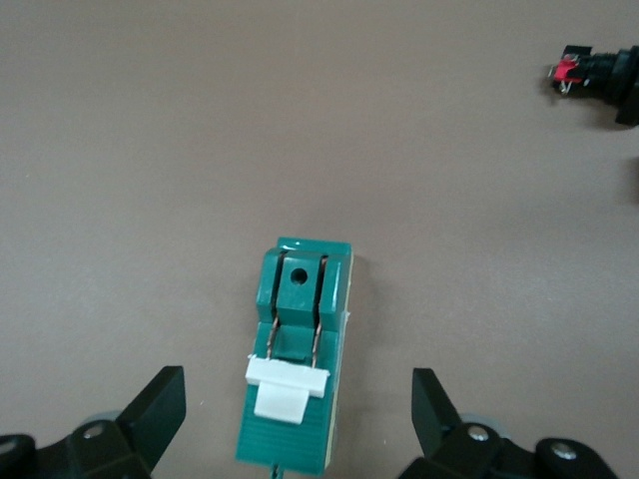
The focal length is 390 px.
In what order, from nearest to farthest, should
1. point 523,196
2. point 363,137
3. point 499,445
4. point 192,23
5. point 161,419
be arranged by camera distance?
point 499,445 < point 161,419 < point 523,196 < point 363,137 < point 192,23

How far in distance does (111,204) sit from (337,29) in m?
0.224

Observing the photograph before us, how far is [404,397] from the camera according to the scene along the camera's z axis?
0.214 m

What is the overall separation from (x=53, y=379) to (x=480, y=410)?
0.844ft

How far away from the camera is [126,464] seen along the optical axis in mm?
87

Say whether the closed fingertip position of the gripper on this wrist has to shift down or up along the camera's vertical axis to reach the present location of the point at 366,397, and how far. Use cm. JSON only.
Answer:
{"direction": "down", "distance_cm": 2.4}

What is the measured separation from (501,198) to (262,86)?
7.69 inches

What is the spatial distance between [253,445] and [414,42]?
297mm

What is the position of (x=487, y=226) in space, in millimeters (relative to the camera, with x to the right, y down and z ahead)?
(104, -11, 242)

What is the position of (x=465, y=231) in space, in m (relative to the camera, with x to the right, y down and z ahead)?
(0.090, -0.008, 0.243)

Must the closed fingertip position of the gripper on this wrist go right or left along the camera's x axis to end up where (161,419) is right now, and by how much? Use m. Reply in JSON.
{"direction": "left", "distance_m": 0.044}

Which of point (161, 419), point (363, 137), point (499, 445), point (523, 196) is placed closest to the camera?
point (499, 445)

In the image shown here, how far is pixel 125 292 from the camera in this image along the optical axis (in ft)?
0.840

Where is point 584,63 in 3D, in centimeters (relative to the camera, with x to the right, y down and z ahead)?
(17.3, -11.9, 25.3)

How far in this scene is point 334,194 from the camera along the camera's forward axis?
26.2 cm

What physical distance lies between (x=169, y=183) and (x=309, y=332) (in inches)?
6.34

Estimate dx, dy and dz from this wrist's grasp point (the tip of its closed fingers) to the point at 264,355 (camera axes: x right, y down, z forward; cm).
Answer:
(-1.9, -0.5, 3.2)

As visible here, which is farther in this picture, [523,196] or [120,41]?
[120,41]

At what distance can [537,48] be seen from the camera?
28.3 cm

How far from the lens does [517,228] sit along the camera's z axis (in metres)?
0.239

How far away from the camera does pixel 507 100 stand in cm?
27.1

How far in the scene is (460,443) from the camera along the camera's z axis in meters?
0.101

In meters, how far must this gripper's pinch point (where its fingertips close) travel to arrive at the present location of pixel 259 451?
0.047

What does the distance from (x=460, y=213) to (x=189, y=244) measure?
7.12 inches

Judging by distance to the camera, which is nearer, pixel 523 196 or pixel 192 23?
pixel 523 196

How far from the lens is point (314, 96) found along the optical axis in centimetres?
29.2
